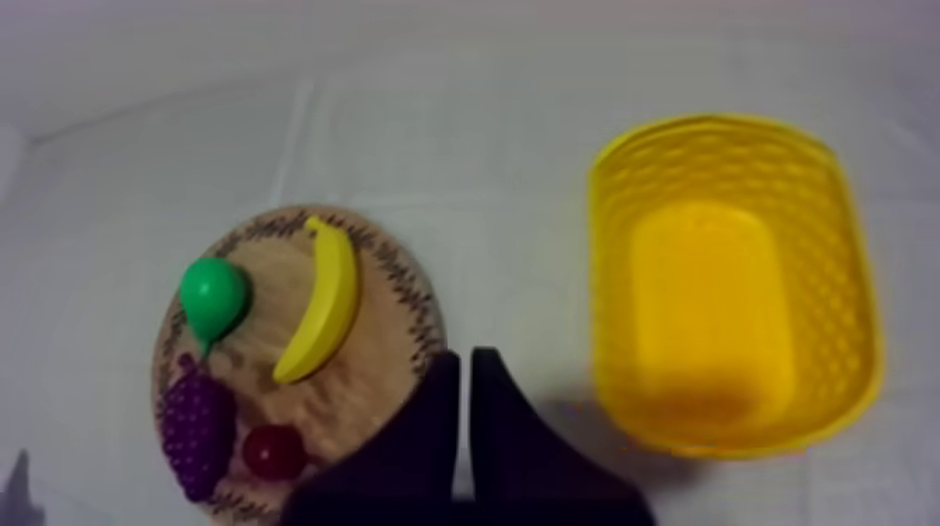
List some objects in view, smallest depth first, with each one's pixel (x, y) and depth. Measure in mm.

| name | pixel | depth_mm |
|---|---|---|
| red toy fruit | [270, 452] | 376 |
| yellow plastic basket | [735, 316] | 382 |
| purple toy grapes | [197, 414] | 395 |
| yellow toy banana | [332, 308] | 413 |
| round wooden board | [397, 328] | 425 |
| green toy fruit | [214, 295] | 429 |

